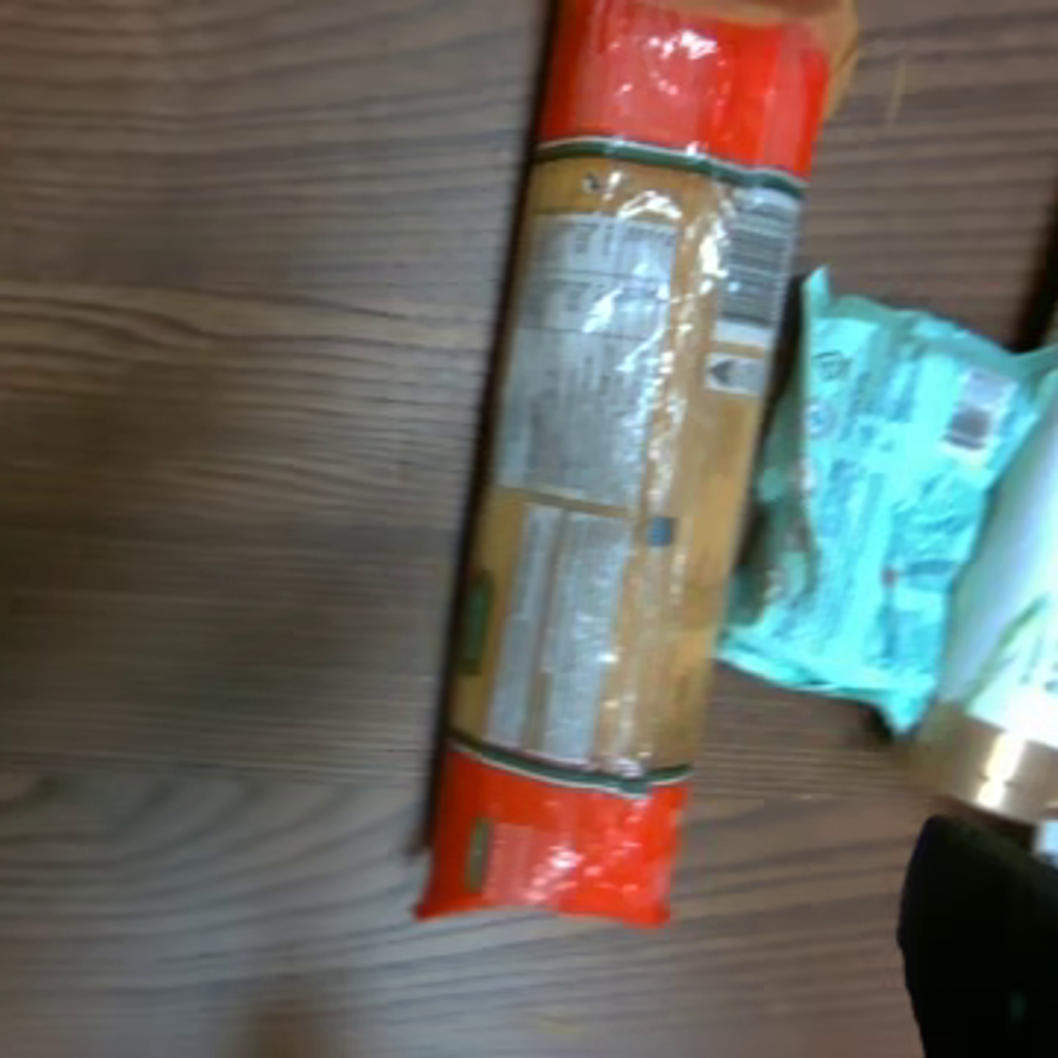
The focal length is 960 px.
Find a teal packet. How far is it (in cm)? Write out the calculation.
Location: (912, 401)
Edges: (805, 688), (935, 319)
Span in the image = √((935 − 805)² + (688 − 319)²) = 391 px
Actual span ≈ 12.3 cm
Depth = focal length × actual span / span in the image = 960 × 12.3 / 391 = 30.2 cm
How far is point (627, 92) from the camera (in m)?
0.26
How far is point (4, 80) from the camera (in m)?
0.28
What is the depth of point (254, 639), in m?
0.32
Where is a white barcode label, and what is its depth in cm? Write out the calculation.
Location: (762, 210)
Edges: (742, 346), (764, 189)
Span in the image = √((764 − 742)² + (346 − 189)²) = 159 px
Actual span ≈ 4.5 cm
Depth = focal length × actual span / span in the image = 960 × 4.5 / 159 = 27.2 cm
